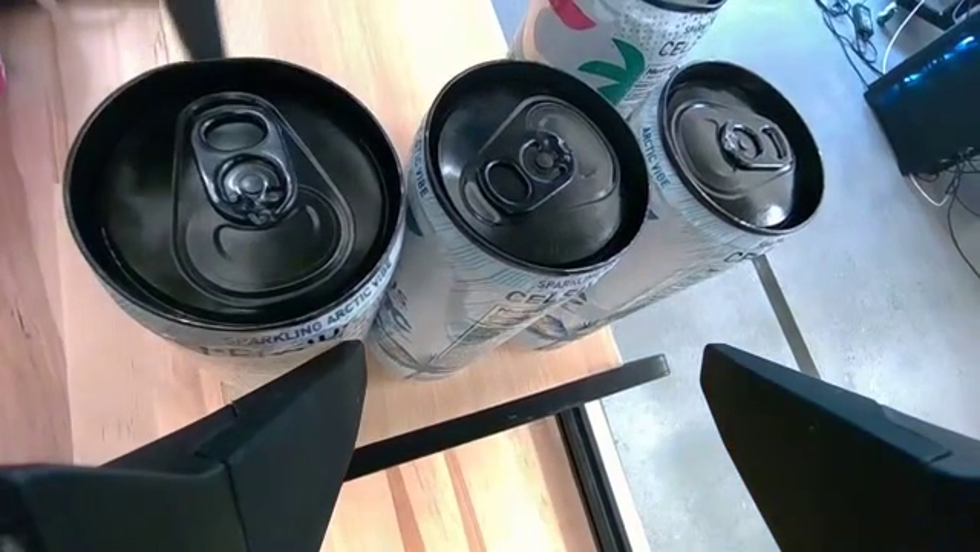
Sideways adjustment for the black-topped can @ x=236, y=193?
left: 6 centimeters
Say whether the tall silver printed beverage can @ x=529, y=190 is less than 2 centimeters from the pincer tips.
no
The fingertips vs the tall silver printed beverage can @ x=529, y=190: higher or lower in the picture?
lower
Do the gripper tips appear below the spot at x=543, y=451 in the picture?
no
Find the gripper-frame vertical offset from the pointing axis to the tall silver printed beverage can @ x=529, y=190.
up: 4 centimeters
